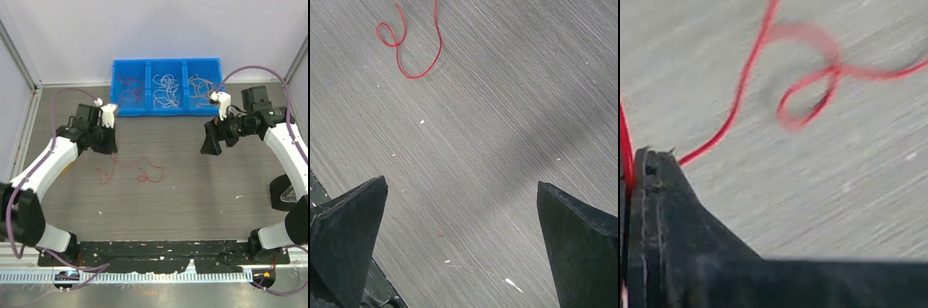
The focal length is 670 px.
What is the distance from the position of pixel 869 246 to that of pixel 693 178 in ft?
0.320

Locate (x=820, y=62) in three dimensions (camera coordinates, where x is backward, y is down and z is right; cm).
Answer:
(-29.6, -4.0, 1.9)

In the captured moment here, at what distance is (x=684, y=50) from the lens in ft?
0.885

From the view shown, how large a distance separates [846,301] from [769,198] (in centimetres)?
27.2

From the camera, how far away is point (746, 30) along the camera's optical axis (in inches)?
10.93

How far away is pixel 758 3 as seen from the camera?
0.276 m

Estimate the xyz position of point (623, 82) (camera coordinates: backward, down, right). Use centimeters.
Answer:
(-26.4, -2.8, -6.0)

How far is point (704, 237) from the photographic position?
0.305ft

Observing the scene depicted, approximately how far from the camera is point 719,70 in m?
0.279

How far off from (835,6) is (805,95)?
4.0cm

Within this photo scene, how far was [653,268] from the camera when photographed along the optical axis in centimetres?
8.1

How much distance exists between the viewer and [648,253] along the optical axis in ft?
0.282

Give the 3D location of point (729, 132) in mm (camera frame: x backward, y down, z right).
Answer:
(-289, -9, -20)

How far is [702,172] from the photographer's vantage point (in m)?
0.290

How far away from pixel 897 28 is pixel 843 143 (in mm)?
56

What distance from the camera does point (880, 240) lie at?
33.8 centimetres

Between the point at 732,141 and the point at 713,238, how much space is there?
0.655ft

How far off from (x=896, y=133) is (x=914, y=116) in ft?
0.038
